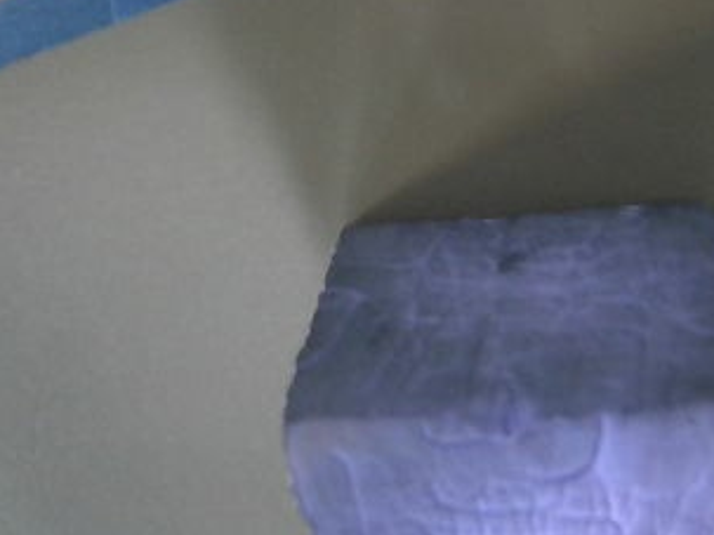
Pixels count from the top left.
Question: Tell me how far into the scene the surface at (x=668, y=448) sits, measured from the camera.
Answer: 13.0 centimetres

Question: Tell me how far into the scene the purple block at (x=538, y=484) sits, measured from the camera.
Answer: 13.4 centimetres

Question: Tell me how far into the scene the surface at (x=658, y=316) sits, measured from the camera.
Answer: 14.6 centimetres

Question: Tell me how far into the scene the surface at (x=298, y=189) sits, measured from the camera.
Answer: 18.3 centimetres

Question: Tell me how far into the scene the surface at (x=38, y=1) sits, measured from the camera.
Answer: 17.4 centimetres

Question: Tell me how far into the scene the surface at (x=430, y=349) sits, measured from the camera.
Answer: 14.5 centimetres

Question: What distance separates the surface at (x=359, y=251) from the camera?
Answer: 17.5 centimetres

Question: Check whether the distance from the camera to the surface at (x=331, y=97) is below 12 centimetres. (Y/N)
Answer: N

